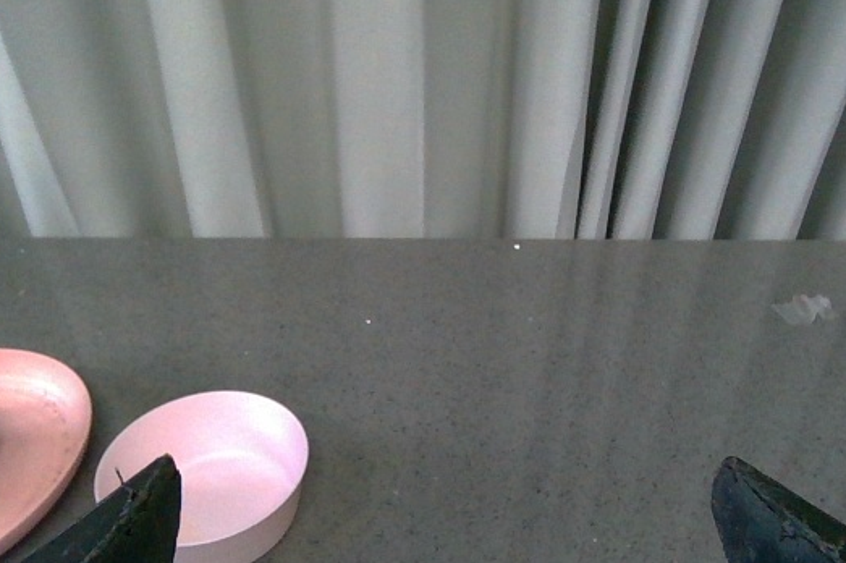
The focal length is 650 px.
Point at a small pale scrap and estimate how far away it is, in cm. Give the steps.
Pixel: (804, 308)
Edges: (774, 309), (833, 309)
Size in pixels = 833 - 774 = 59 px
Real size ≈ 5.6 cm
Depth = focal length · real size / size in pixels = 650 · 5.6 / 59 = 61.7 cm
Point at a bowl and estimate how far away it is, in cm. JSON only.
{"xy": [236, 445], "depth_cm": 43.2}
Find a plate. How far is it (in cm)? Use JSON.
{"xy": [31, 400], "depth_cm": 48.0}
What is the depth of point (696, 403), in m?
0.479
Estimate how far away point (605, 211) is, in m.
0.688
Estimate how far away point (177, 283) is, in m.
0.640
